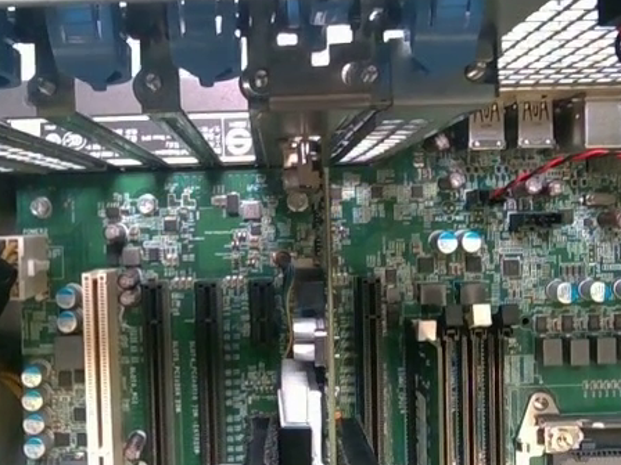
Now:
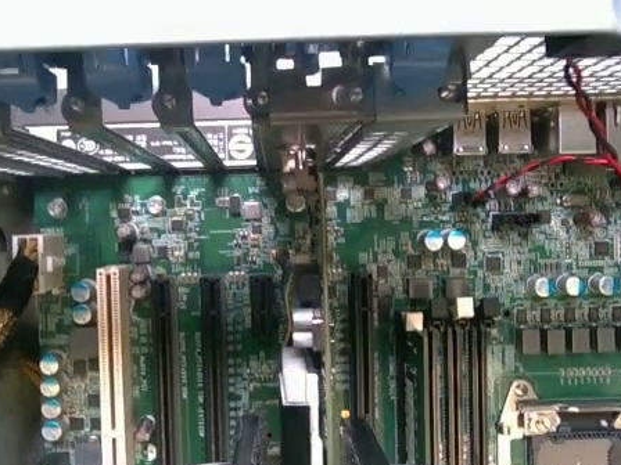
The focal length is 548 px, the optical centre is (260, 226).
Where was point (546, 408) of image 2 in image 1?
[569, 424]
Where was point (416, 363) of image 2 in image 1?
[429, 375]
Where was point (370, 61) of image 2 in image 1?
[386, 37]
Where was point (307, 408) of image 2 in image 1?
[308, 430]
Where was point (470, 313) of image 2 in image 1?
[487, 321]
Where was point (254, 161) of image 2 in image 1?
[253, 156]
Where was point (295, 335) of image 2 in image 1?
[297, 347]
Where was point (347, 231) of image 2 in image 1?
[353, 232]
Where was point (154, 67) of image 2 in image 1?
[135, 42]
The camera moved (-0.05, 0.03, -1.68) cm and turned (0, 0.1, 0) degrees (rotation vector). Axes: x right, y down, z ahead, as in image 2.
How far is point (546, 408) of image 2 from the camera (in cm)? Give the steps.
Match in image 1: (569, 424)
Lens distortion: small
With the camera's turn undone = (569, 424) rotated by (0, -0.1, 0) degrees = (568, 424)
Parallax in x = 568 - 546 = 22 px
Pixels from centre = 568 - 260 = 308 px
Depth = (focal length * move right - pixels from centre * move ahead) / parallax = (548 * (-0.05) - 308 * (-1.68)) / 22 = (-27.4 - (-517.44)) / 22 = 490.04 / 22 = 22.3 cm
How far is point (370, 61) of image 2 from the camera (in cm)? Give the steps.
Match in image 1: (386, 37)
Lens distortion: small
With the camera's turn undone = (386, 37) rotated by (0, -0.1, 0) degrees = (385, 37)
Parallax in y = 37 - 61 = -24 px
Pixels from centre = 37 - 226 = -189 px
Depth = (focal length * move down - pixels from centre * move ahead) / parallax = (548 * 0.03 - (-189) * (-1.68)) / (-24) = (16.44 - 317.52) / (-24) = -301.08 / (-24) = 12.5 cm
